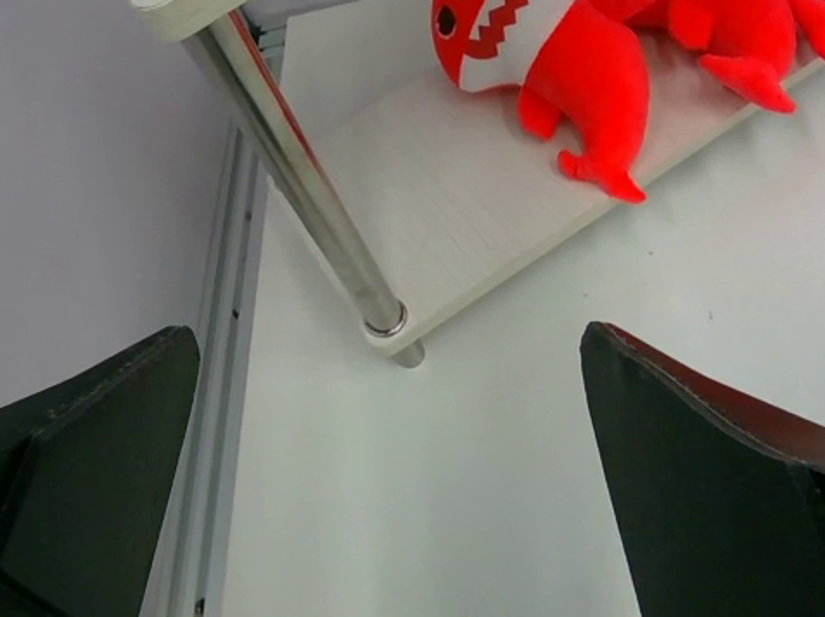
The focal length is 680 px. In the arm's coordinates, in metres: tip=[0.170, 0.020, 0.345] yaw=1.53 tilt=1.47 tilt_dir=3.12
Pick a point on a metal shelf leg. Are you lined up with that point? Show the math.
Metal shelf leg: pixel (225, 47)
Where the gripper would land if lowered straight down: (533, 577)
Gap right in the picture ≈ -0.066 m
Gap up in the picture ≈ 0.137 m
Picture right, in the arm's axes = (cos(yaw), sin(yaw)) = (cos(1.53), sin(1.53)) = (0.041, 0.999)
Picture up, in the arm's axes = (-sin(yaw), cos(yaw)) = (-0.999, 0.041)
Move = gap right × picture right + gap up × picture up = -0.066 × (0.041, 0.999) + 0.137 × (-0.999, 0.041) = (-0.140, -0.060) m
Target = tip + move = (0.170, 0.020) + (-0.140, -0.060) = (0.030, -0.040) m
Length of the move = √((-0.140)² + (-0.060)²) = 0.152 m
Lined up (within 0.02 m)? 0.152 ≥ 0.02, so no
